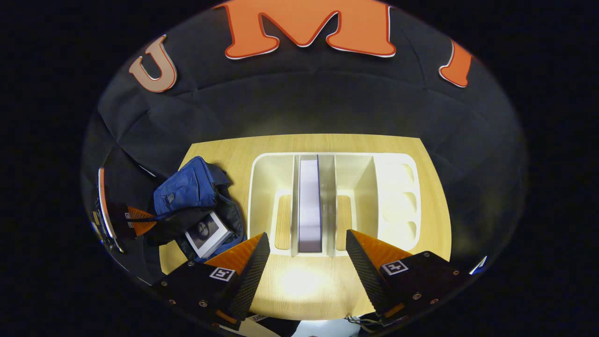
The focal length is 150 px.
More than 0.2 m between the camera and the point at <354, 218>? yes
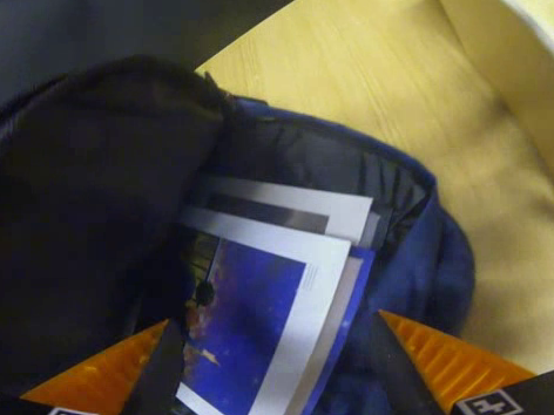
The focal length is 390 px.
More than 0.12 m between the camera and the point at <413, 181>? yes
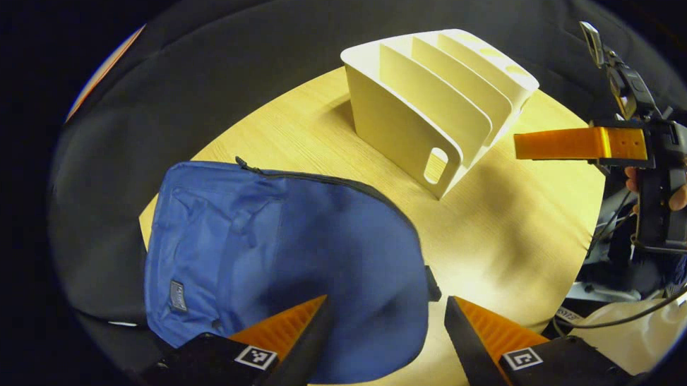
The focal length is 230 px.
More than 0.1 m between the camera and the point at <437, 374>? yes
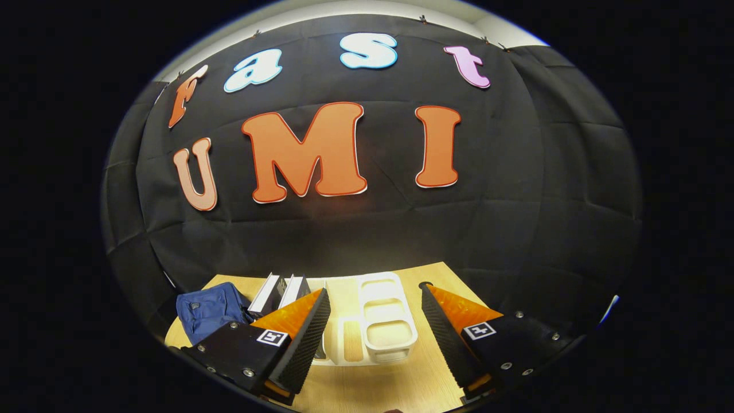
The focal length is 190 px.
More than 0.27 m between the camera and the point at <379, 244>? yes
